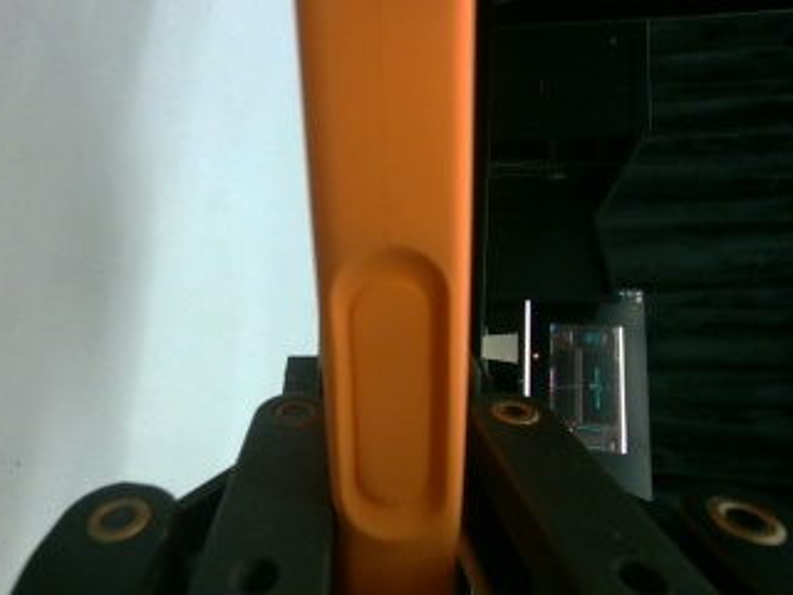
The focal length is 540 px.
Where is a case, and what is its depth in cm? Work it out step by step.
Location: (390, 187)
Edge pixels: (320, 297), (469, 297)
Size in the image = 469 - 320 = 149 px
True size ≈ 1.3 cm
Depth = focal length × true size / size in the image = 540 × 1.3 / 149 = 4.7 cm
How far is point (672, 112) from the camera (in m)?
1.988
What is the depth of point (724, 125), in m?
1.952
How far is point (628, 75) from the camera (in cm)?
148.8
